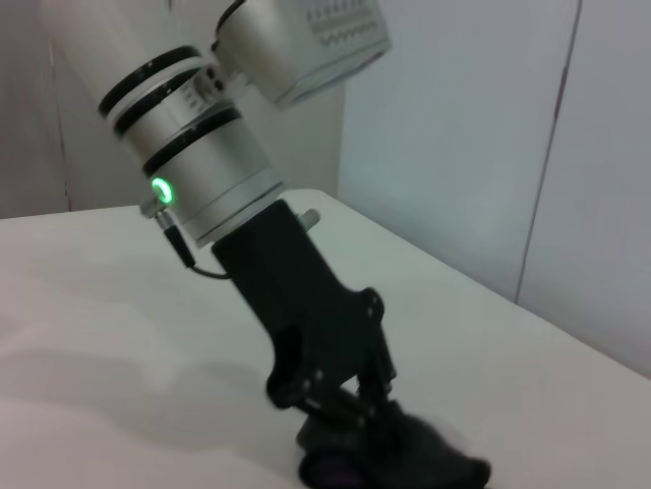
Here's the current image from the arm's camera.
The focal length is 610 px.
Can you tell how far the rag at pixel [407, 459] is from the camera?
33.3 centimeters
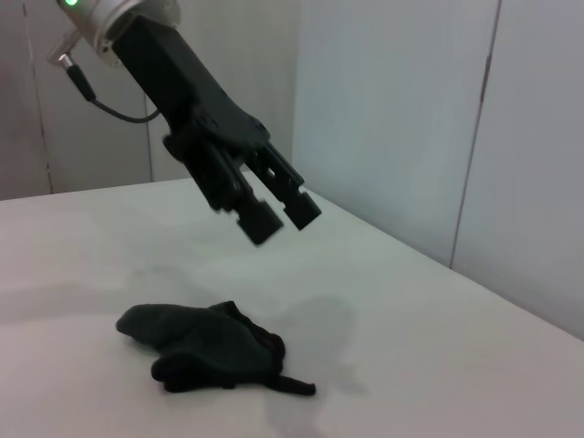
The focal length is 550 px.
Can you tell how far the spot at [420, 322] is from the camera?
51.5 centimeters
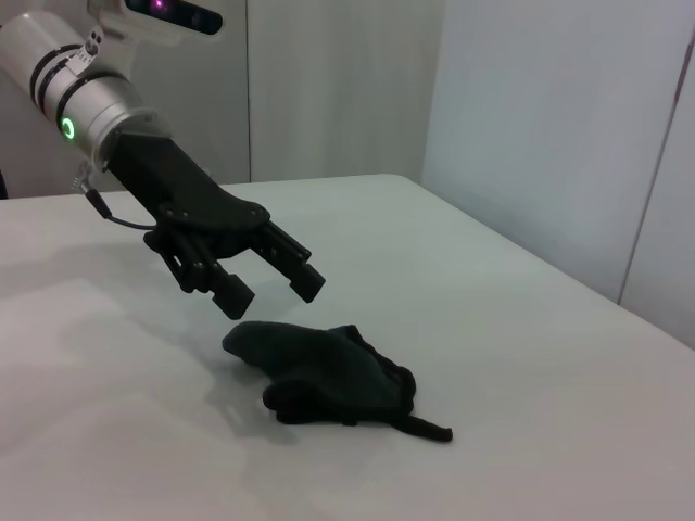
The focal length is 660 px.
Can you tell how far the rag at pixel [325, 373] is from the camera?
44.2 centimeters
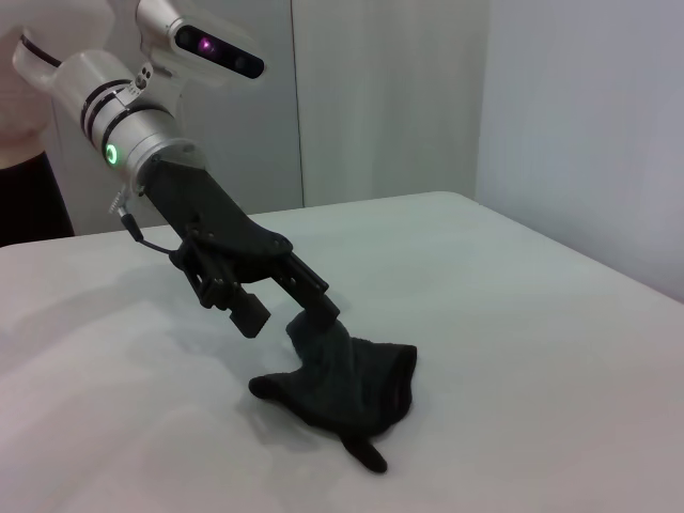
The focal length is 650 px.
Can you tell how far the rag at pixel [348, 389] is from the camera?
42.0 centimeters
